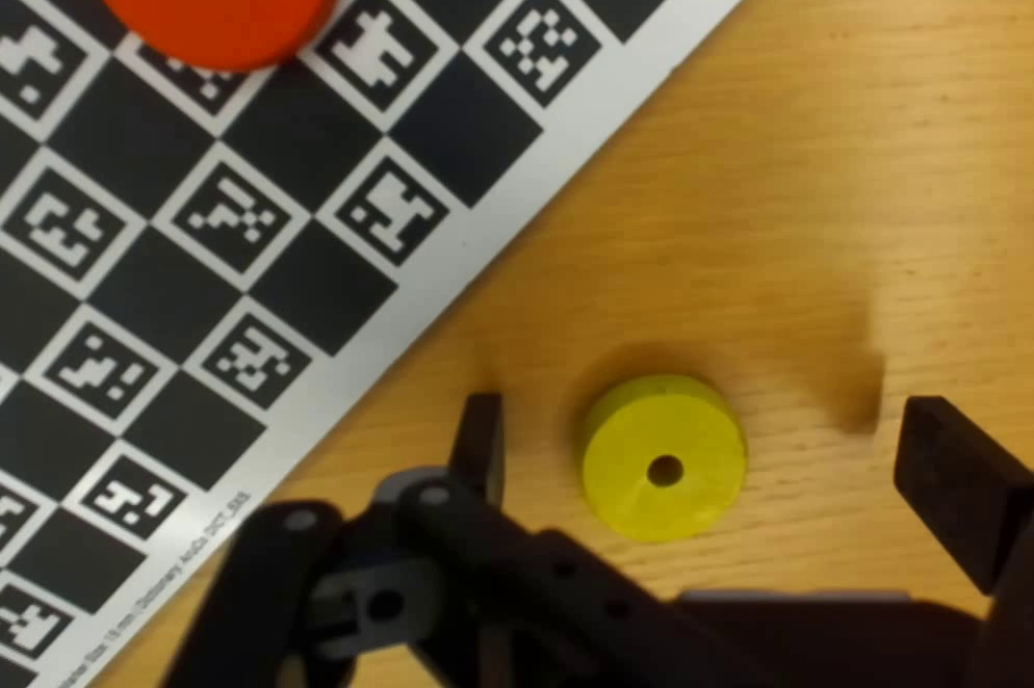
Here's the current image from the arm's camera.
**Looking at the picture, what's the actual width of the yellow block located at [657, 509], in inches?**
1.4

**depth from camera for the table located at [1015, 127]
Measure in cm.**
15.1

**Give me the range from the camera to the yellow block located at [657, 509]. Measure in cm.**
16.2

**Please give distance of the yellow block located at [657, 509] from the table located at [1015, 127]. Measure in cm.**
10.6

